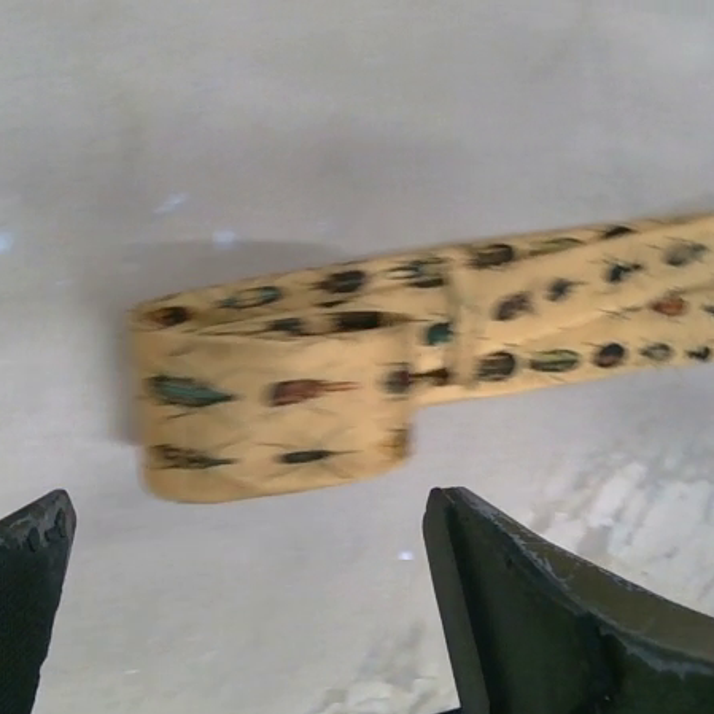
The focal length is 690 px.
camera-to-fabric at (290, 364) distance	19.7 cm
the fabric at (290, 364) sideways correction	0.6 cm right
